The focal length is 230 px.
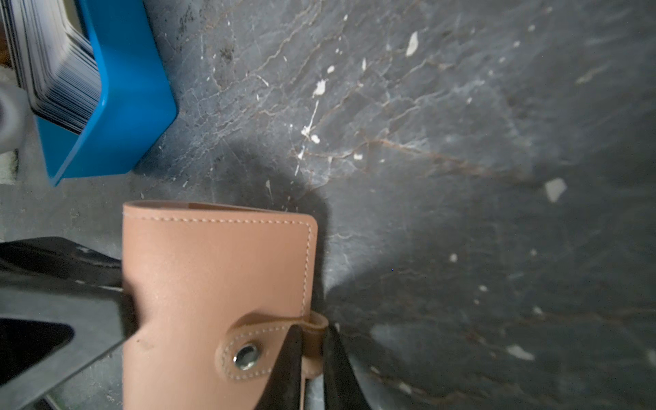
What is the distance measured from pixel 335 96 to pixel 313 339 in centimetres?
9.2

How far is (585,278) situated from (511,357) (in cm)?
3.0

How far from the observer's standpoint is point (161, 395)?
0.086 m

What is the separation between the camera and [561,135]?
0.213ft

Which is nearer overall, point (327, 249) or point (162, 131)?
point (327, 249)

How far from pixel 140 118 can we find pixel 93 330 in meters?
0.104

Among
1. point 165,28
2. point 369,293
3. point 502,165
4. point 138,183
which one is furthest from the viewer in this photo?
point 138,183

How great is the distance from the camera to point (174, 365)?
8.5 centimetres

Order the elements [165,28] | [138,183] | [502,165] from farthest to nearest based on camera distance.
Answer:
1. [138,183]
2. [165,28]
3. [502,165]

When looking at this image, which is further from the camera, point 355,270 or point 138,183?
point 138,183

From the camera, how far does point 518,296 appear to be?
2.80 inches

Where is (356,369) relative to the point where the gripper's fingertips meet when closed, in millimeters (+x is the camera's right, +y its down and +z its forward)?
(19, 14, 3)

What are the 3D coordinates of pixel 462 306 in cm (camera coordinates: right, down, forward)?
(5.1, 3.2, 7.8)

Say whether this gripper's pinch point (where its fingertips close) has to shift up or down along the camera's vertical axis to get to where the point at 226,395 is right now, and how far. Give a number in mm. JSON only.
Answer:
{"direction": "down", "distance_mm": 20}

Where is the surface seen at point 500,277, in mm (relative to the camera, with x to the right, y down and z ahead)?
(59, 22, 73)

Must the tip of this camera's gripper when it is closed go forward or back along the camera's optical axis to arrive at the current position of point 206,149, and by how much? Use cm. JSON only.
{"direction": "forward", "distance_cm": 4.1}

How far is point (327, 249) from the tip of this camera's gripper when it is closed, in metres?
0.034

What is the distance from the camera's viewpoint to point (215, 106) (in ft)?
0.428

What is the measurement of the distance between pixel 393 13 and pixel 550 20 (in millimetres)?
46

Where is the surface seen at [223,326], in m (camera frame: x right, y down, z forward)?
(-0.034, 0.043, 0.087)

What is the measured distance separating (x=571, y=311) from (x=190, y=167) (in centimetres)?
17.7

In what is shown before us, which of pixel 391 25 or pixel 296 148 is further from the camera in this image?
pixel 296 148

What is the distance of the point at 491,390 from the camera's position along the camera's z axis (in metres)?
0.075

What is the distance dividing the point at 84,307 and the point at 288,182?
84 millimetres

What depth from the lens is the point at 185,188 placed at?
14.7 centimetres

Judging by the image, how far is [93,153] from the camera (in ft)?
0.445

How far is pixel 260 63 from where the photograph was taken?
0.114 metres
